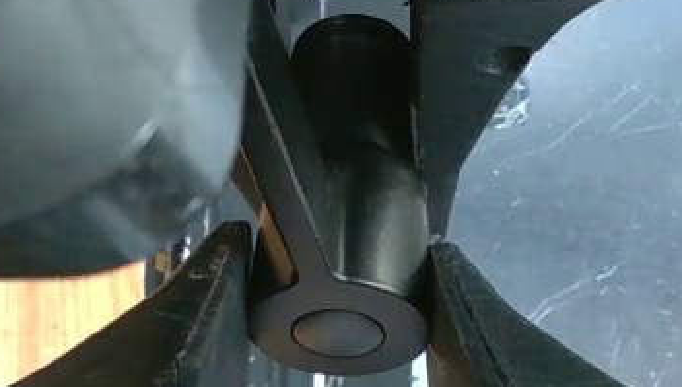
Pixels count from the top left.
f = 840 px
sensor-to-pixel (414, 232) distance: 134 millimeters.
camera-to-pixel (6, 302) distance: 311 millimeters.
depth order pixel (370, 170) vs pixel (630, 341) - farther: Pixel (630, 341).
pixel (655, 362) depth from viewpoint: 513 millimeters.
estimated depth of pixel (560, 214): 466 millimeters.
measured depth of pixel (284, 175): 108 millimeters.
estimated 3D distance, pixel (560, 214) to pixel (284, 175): 381 millimeters.
